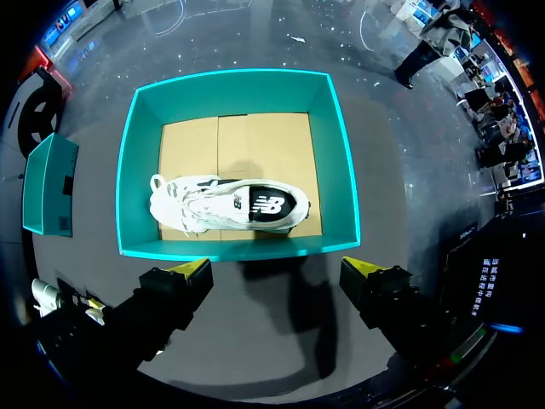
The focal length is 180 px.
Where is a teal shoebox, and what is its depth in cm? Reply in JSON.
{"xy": [235, 91], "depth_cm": 29.7}
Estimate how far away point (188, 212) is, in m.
0.27
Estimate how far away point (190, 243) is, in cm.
30.6
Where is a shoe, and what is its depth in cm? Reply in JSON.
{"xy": [207, 202], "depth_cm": 25.8}
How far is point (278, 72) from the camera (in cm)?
25.7
